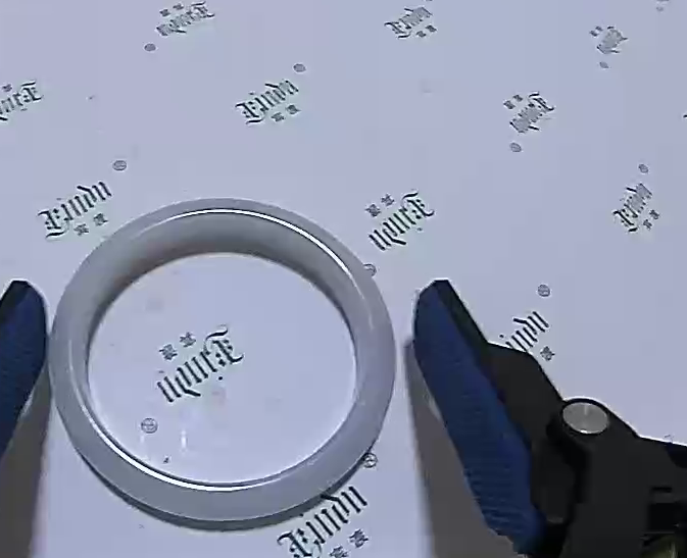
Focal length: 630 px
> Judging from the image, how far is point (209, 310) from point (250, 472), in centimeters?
3.7 cm
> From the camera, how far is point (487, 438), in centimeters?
8.7 cm
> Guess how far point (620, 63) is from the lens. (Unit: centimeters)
19.5 cm
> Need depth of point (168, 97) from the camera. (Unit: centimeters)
15.8 cm
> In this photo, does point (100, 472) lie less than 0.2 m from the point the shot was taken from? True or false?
True
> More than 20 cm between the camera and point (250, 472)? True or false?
False
